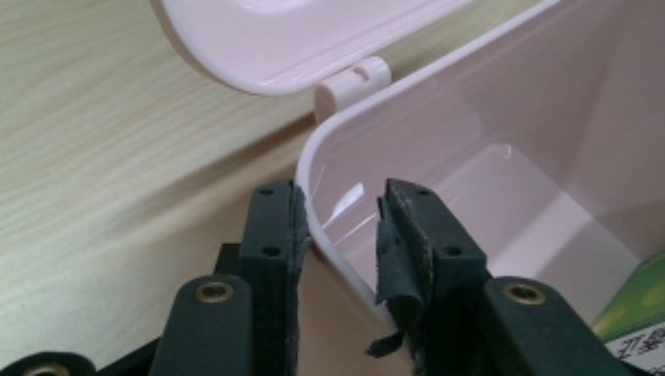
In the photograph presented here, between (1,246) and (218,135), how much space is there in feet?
0.383

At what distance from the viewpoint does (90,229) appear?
0.692ft

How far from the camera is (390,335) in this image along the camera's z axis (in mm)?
88

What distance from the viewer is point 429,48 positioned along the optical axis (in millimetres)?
342

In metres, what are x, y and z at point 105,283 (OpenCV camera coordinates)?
(-0.101, 0.042, 0.200)

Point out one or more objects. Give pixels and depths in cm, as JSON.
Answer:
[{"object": "box", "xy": [544, 185], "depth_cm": 29.2}]

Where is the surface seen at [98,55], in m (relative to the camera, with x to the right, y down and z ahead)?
(-0.136, -0.077, 0.265)

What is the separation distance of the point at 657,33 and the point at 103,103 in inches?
10.71

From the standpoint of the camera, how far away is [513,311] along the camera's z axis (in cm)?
6.7

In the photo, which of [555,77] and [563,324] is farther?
[555,77]

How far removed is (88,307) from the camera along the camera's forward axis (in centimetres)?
19.3

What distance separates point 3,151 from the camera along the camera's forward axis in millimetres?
219

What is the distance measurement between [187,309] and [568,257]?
255 mm

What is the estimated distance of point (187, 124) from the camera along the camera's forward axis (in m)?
0.256

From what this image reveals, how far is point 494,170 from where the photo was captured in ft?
0.951

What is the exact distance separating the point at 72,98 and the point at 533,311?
254 mm

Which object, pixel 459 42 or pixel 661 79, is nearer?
pixel 661 79

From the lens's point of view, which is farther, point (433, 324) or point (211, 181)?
point (211, 181)
